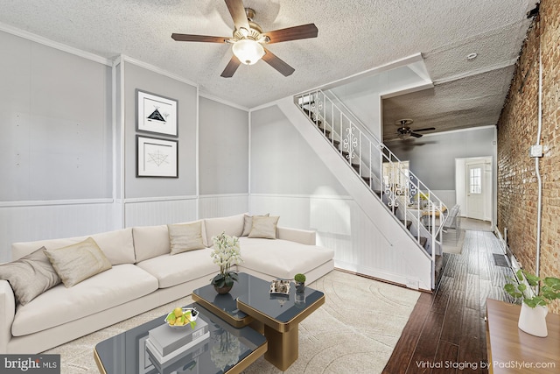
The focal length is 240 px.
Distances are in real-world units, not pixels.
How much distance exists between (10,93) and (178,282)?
2.96m

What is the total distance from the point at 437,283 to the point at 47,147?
18.1 ft

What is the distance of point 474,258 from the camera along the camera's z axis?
4336mm

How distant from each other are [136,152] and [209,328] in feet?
9.51

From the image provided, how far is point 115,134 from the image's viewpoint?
3486mm

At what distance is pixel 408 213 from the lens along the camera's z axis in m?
4.07

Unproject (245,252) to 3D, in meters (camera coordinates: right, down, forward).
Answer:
(-0.48, 0.91, 3.29)

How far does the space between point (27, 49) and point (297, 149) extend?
3997mm

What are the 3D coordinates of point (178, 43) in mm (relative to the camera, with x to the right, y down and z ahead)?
(-1318, -1856, 3059)

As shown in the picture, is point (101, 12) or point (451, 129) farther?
point (451, 129)

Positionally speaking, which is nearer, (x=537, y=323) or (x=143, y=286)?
(x=537, y=323)

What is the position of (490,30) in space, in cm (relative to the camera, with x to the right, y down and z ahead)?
(238, -177, 268)

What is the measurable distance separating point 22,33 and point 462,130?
1067 centimetres

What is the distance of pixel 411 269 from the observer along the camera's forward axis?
3268mm

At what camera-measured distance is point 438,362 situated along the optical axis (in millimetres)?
1860

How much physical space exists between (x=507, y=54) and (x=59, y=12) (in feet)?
17.9

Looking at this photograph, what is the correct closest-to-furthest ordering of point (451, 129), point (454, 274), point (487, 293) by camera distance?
point (487, 293) → point (454, 274) → point (451, 129)

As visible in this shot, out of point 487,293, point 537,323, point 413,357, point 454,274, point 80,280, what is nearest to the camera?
point 537,323

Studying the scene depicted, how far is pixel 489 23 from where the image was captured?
2.57 metres

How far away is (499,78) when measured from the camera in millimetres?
3898

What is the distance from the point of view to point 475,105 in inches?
211

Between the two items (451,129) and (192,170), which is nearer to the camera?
(192,170)

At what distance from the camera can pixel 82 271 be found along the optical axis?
89.7 inches
